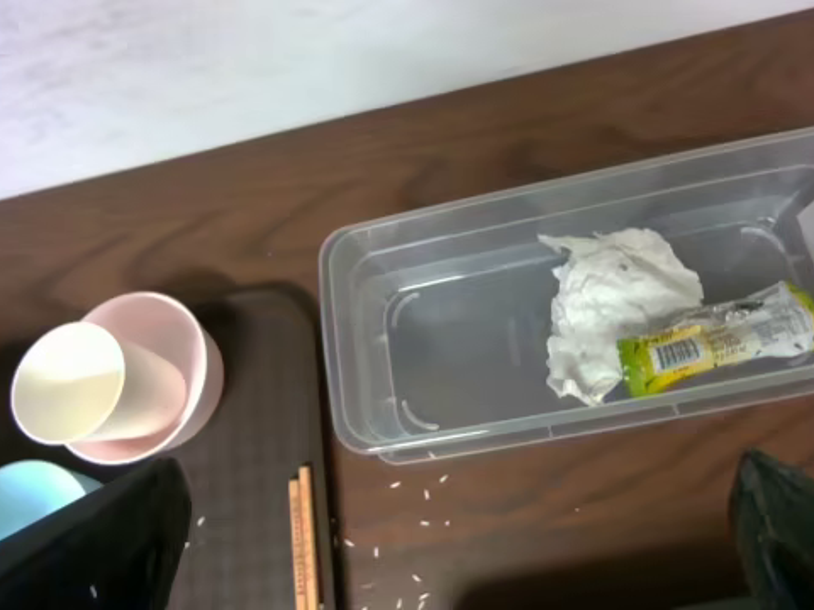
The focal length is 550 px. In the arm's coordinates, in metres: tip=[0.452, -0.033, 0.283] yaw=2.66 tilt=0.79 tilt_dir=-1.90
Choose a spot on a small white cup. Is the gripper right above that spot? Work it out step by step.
Small white cup: at (97, 390)
Going straight down, the gripper lands at: (516, 502)
Offset right in the image ≈ -0.252 m
Offset up in the image ≈ 0.063 m
Image right, in the arm's axes = (cos(yaw), sin(yaw)) = (cos(2.66), sin(2.66)) = (-0.886, 0.463)
Image up, in the arm's axes = (-sin(yaw), cos(yaw)) = (-0.463, -0.886)
Move = offset right · image right + offset up · image up = -0.252 · (-0.886, 0.463) + 0.063 · (-0.463, -0.886) = (0.194, -0.172) m
New position = tip + move = (0.452, -0.033) + (0.194, -0.172) = (0.646, -0.205) m
Length of the move = √(0.194² + (-0.172)²) = 0.259 m
Lined up (within 0.02 m)? 0.259 ≥ 0.02, so no
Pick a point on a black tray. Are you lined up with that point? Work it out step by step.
Black tray: at (262, 434)
Going straight down, the gripper lands at: (516, 502)
Offset right in the image ≈ -0.182 m
Offset up in the image ≈ 0.046 m
Image right, in the arm's axes = (cos(yaw), sin(yaw)) = (cos(2.66), sin(2.66)) = (-0.886, 0.463)
Image up, in the arm's axes = (-sin(yaw), cos(yaw)) = (-0.463, -0.886)
Move = offset right · image right + offset up · image up = -0.182 · (-0.886, 0.463) + 0.046 · (-0.463, -0.886) = (0.140, -0.125) m
New position = tip + move = (0.452, -0.033) + (0.140, -0.125) = (0.592, -0.158) m
Length of the move = √(0.140² + (-0.125)²) = 0.188 m
Lined up (within 0.02 m)? 0.188 ≥ 0.02, so no
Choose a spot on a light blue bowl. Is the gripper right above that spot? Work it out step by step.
Light blue bowl: at (29, 488)
Going straight down, the gripper lands at: (516, 502)
Offset right in the image ≈ -0.351 m
Offset up in the image ≈ 0.006 m
Image right, in the arm's axes = (cos(yaw), sin(yaw)) = (cos(2.66), sin(2.66)) = (-0.886, 0.463)
Image up, in the arm's axes = (-sin(yaw), cos(yaw)) = (-0.463, -0.886)
Move = offset right · image right + offset up · image up = -0.351 · (-0.886, 0.463) + 0.006 · (-0.463, -0.886) = (0.308, -0.168) m
New position = tip + move = (0.452, -0.033) + (0.308, -0.168) = (0.760, -0.201) m
Length of the move = √(0.308² + (-0.168)²) = 0.351 m
Lined up (within 0.02 m)? 0.351 ≥ 0.02, so no
